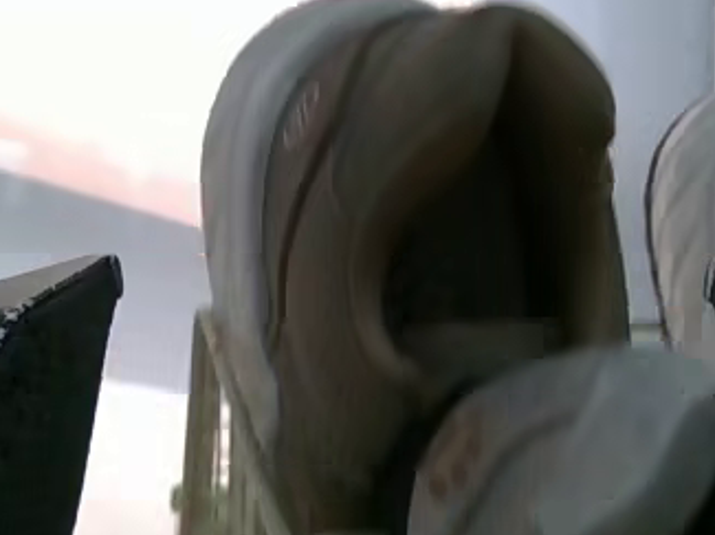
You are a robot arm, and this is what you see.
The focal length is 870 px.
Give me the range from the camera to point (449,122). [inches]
6
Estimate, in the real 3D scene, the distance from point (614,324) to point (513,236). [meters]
0.03
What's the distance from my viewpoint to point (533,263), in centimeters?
20
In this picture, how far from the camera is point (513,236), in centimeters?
20
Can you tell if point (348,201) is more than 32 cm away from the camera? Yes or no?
No.
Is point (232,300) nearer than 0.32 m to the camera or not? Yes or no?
Yes.
